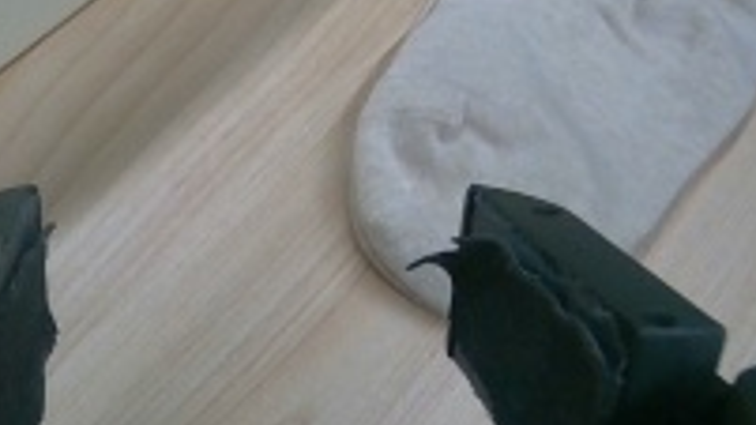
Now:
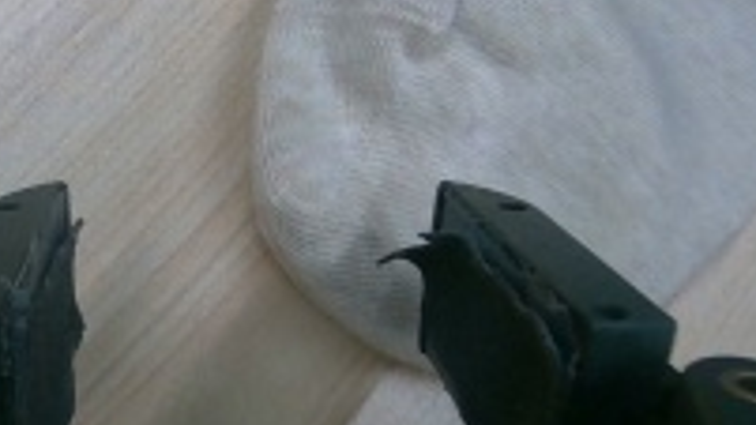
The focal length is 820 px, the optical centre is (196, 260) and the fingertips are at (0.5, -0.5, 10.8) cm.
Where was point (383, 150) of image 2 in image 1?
[429, 194]
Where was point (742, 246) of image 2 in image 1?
[654, 246]
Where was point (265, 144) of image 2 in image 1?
[361, 191]
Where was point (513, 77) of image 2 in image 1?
[501, 150]
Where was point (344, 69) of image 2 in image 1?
[402, 149]
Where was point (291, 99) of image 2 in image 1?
[374, 166]
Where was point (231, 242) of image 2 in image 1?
[341, 268]
